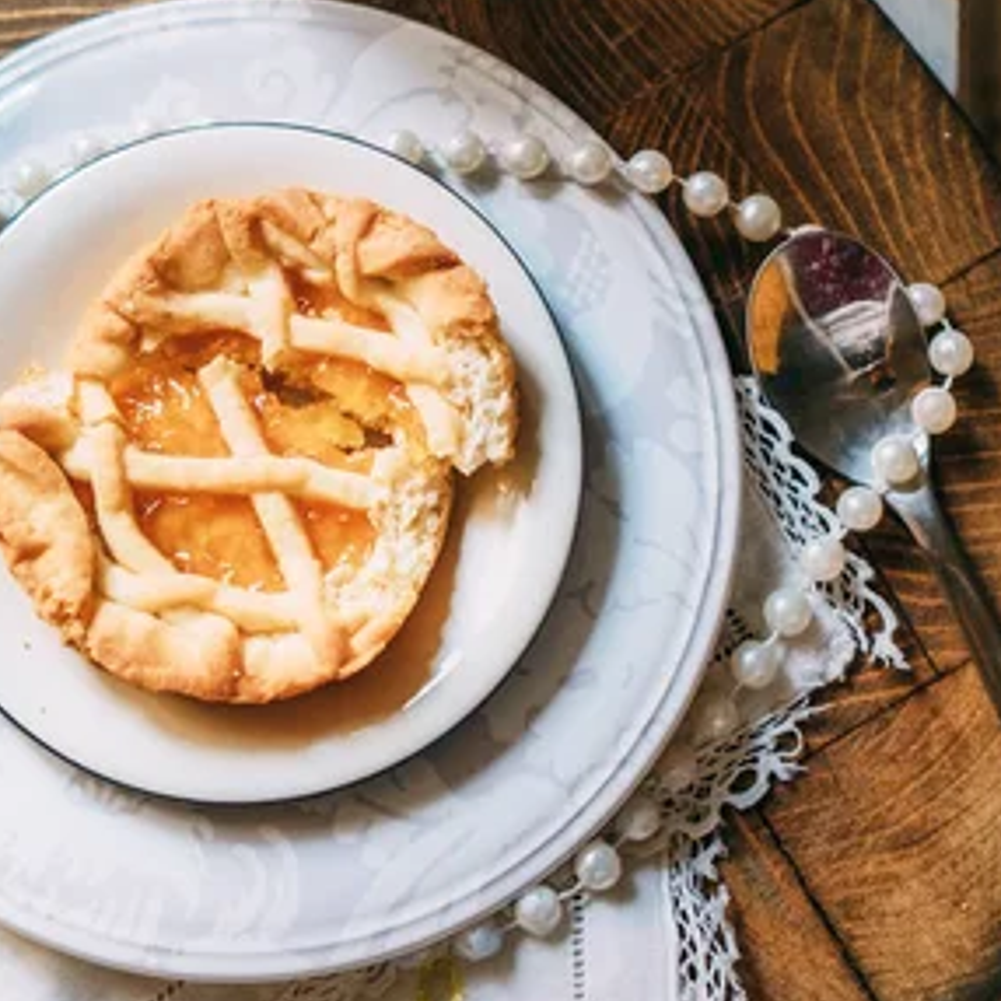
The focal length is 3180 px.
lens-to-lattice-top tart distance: 24.7 in
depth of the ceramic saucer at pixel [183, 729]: 24.5 in
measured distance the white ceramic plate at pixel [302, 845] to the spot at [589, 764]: 2.3 in
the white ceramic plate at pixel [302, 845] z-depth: 24.5 in
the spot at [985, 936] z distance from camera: 24.1 in
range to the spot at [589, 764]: 24.4 in
